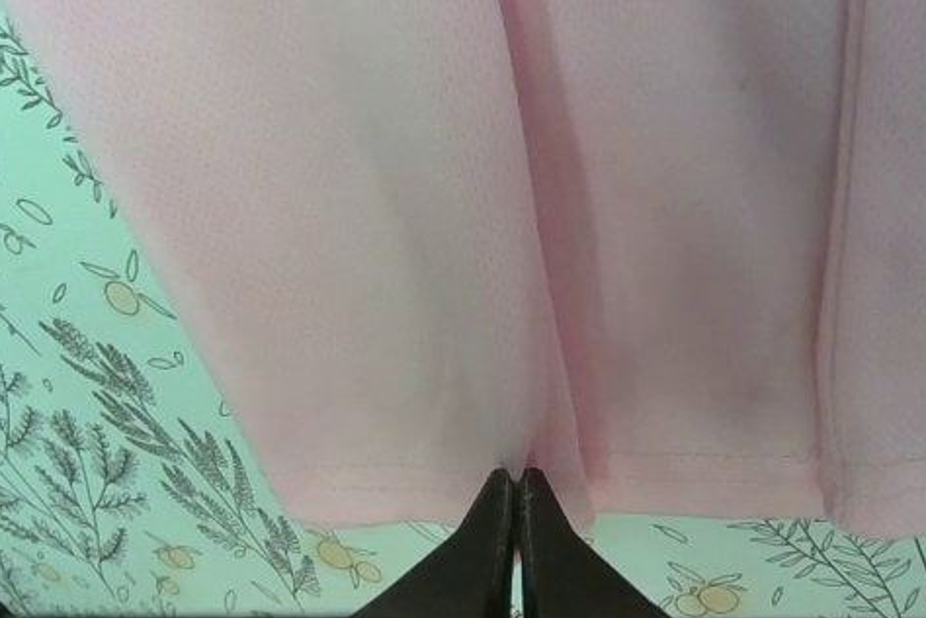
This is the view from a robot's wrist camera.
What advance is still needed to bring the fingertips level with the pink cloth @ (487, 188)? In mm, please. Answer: 23 mm or so.
